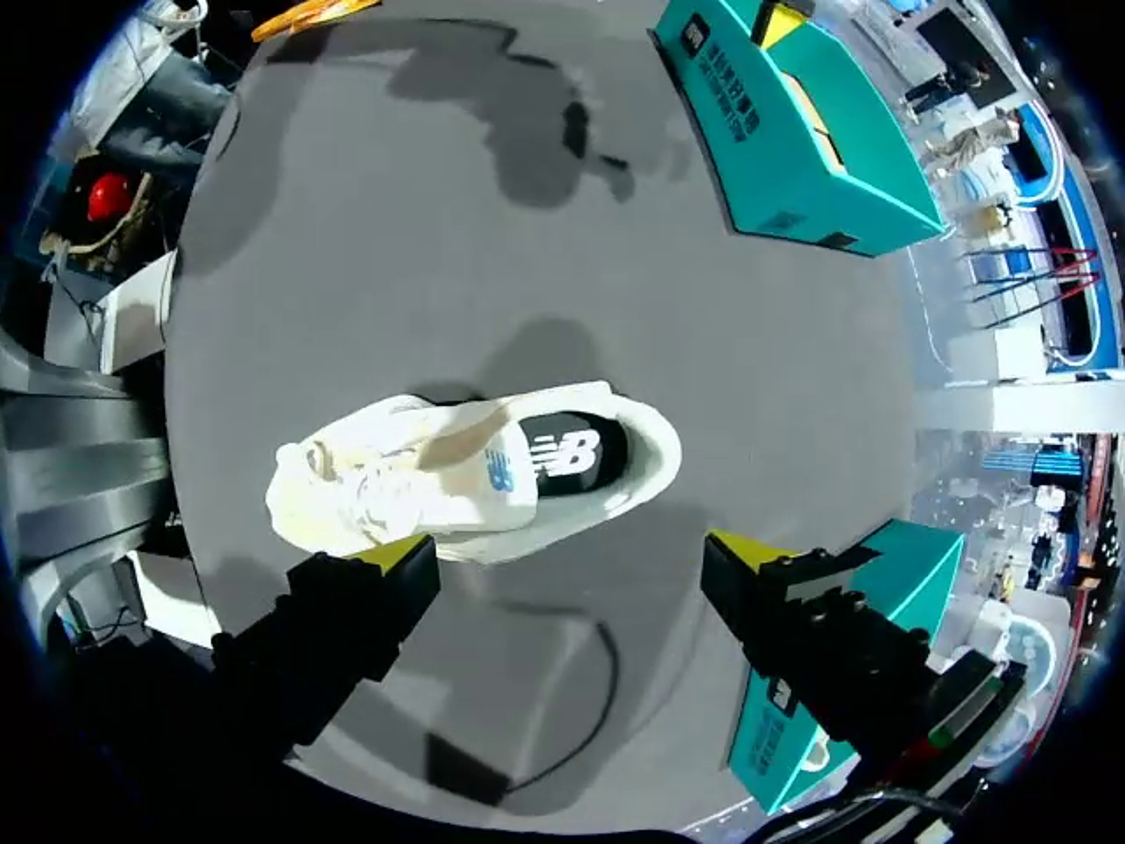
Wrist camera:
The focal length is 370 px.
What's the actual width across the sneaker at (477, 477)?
Measured across, the sneaker at (477, 477) comes to 92 mm.

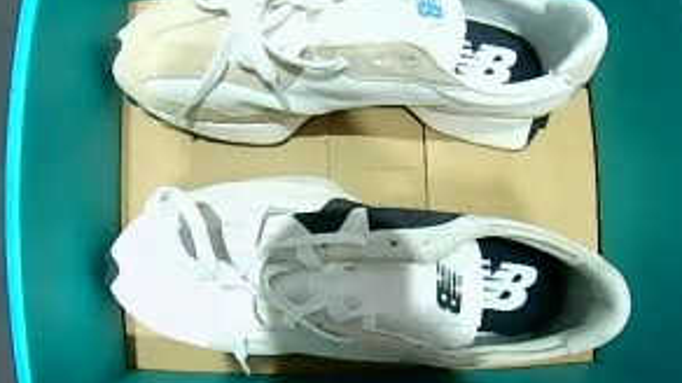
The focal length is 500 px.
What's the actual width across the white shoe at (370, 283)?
Measured across, the white shoe at (370, 283) comes to 81 mm.

